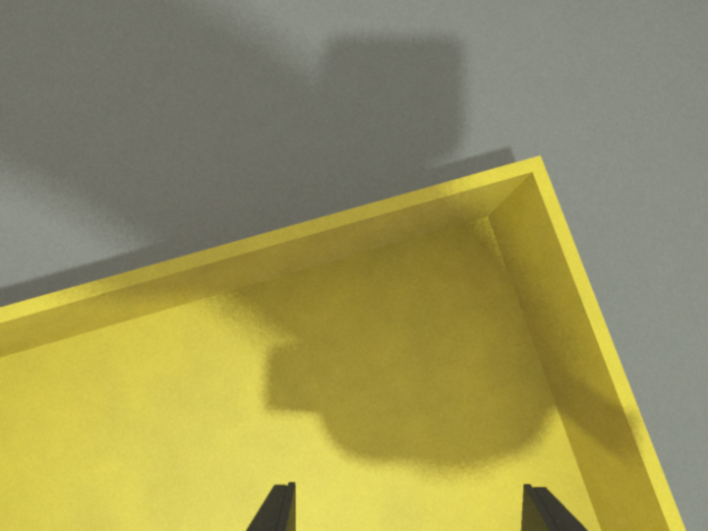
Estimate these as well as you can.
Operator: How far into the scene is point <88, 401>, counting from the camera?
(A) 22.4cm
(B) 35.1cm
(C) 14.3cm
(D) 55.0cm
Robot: A
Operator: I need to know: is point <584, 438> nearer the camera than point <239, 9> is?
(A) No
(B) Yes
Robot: B
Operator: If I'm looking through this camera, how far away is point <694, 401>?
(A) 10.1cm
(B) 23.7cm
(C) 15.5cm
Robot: B
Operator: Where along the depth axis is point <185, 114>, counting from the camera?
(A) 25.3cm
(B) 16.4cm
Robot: A
